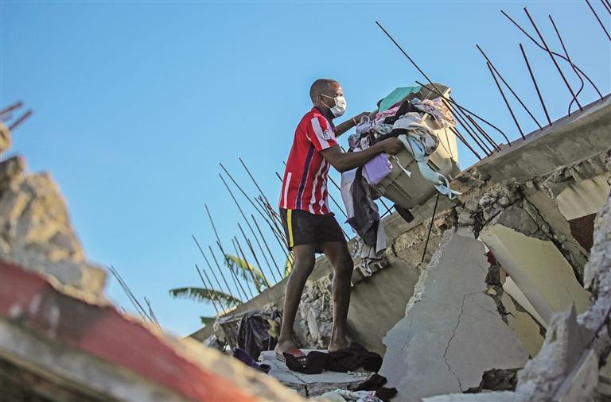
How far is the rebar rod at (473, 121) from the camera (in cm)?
525.2
